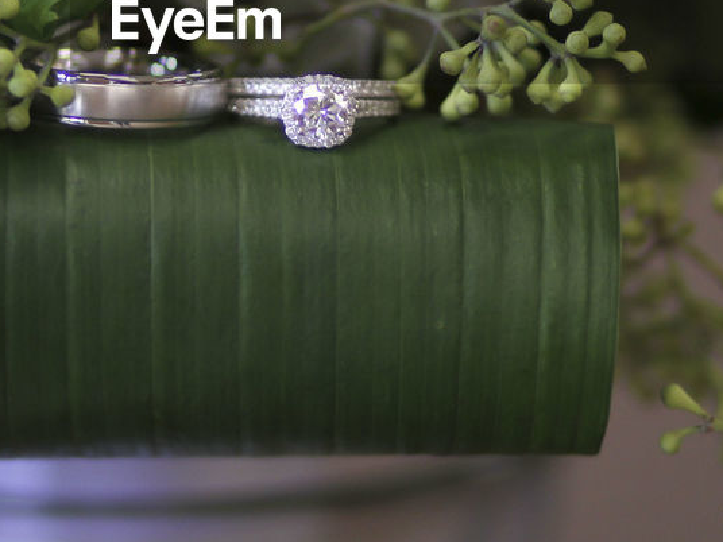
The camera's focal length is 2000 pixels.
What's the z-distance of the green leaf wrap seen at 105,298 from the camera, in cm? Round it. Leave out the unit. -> 22
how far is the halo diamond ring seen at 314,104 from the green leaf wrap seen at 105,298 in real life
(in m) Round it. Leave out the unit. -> 0.03
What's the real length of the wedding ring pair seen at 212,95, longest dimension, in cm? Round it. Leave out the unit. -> 4
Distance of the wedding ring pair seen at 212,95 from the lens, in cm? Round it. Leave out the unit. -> 23
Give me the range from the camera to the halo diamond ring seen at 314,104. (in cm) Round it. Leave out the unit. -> 23
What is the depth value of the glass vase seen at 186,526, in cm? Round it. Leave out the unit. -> 25
